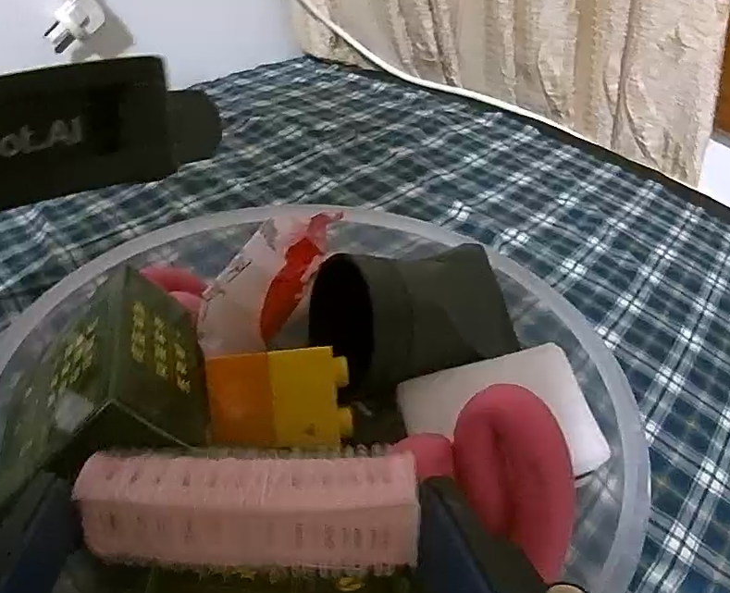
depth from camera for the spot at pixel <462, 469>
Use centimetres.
Depth: 14.0 centimetres.
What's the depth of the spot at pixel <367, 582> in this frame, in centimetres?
I'd estimate 11.8 centimetres.
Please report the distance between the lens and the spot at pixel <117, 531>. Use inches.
The camera is 3.9 inches from the spot at pixel <117, 531>.
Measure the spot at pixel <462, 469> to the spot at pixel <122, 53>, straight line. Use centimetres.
Just about 48.4 centimetres.
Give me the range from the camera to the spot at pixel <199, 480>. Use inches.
Around 4.1 inches.
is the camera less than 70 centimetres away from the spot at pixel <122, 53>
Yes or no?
yes
